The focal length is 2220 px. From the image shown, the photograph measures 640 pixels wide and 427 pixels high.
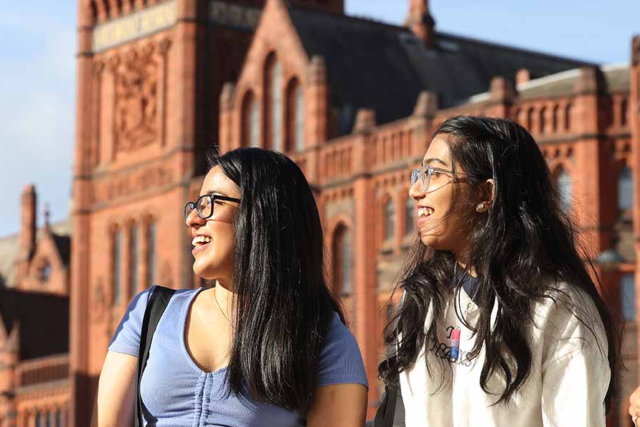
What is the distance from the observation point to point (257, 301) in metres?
6.37

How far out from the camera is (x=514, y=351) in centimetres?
648

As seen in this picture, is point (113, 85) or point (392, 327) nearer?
point (392, 327)

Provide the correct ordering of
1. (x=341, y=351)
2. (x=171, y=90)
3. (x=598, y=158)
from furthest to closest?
(x=171, y=90)
(x=598, y=158)
(x=341, y=351)

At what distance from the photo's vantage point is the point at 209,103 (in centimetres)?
5636

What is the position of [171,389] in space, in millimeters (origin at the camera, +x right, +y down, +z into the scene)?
(-425, 502, 6357)

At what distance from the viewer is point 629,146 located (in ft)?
145

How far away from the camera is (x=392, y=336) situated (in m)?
6.76

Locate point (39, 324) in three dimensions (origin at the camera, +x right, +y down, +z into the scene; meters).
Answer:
(-8.75, 3.44, 69.20)

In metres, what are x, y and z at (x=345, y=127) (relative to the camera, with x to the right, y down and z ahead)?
(0.61, -2.06, 53.04)

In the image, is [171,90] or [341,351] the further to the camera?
[171,90]

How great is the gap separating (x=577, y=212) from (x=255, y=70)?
4627 cm

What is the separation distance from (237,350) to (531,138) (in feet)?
4.44

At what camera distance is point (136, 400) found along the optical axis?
6.44 m

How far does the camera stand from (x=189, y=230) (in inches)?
267

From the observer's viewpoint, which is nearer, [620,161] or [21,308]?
[620,161]

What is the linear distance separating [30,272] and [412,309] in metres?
69.0

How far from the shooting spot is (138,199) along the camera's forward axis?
57.0 metres

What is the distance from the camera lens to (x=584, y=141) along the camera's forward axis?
4447 centimetres

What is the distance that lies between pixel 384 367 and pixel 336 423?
0.43 meters

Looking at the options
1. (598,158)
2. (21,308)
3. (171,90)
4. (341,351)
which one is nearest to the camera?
(341,351)

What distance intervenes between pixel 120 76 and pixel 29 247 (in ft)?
64.1

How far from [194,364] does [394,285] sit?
1.09 metres
